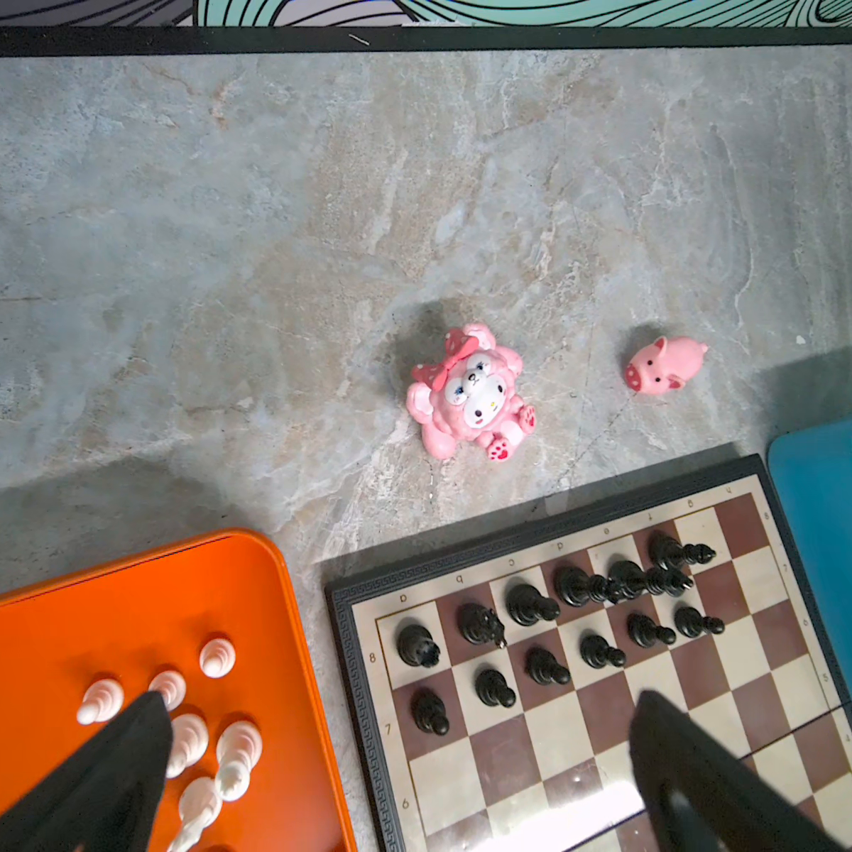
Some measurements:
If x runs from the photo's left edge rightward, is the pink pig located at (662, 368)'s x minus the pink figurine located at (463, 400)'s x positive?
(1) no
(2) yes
(2) yes
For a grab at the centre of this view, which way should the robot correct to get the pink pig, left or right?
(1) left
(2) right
(2) right
